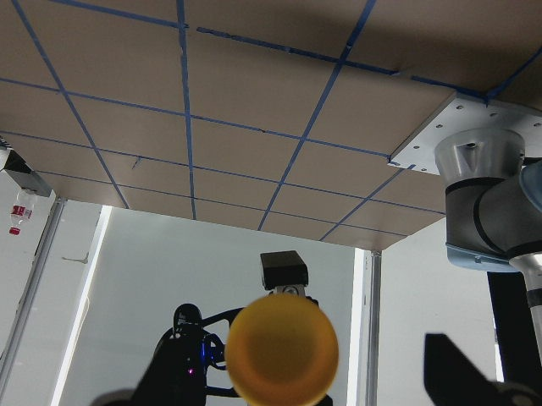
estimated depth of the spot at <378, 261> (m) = 1.53
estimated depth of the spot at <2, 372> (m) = 1.22
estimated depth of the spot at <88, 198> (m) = 1.36
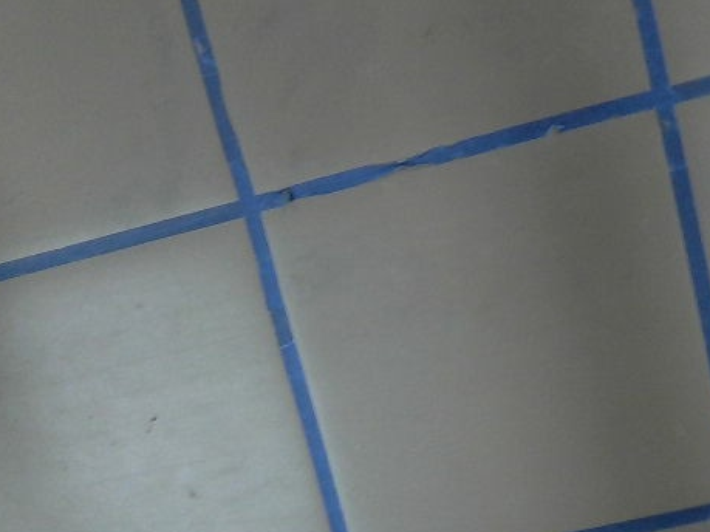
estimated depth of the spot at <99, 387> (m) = 0.45
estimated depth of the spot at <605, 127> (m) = 0.40
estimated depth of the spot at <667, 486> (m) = 0.41
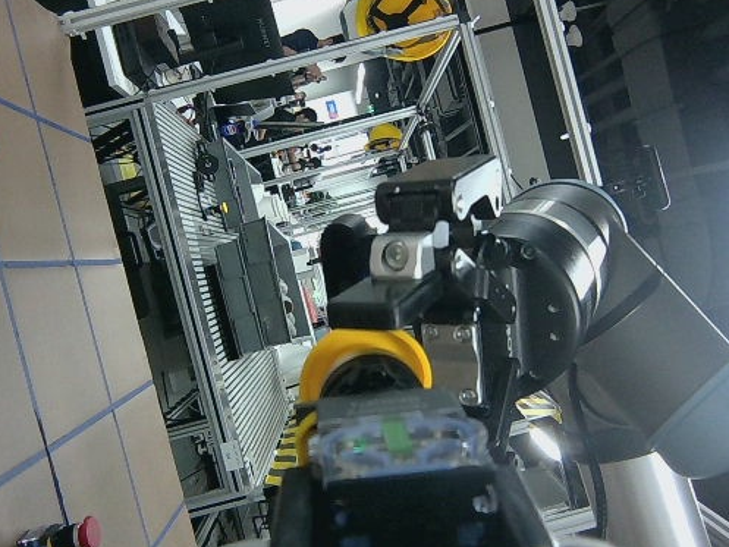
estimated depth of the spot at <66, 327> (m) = 0.99
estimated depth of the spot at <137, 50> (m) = 1.93
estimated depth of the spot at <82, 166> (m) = 1.22
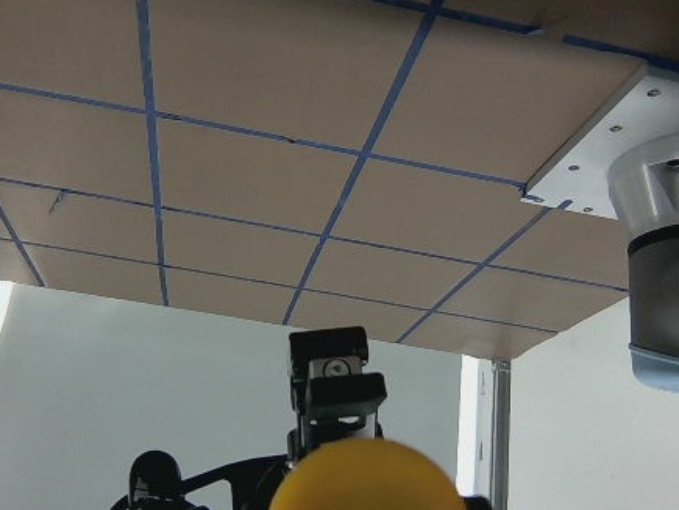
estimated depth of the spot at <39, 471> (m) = 2.35
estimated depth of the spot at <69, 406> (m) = 2.41
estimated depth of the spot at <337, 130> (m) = 0.78
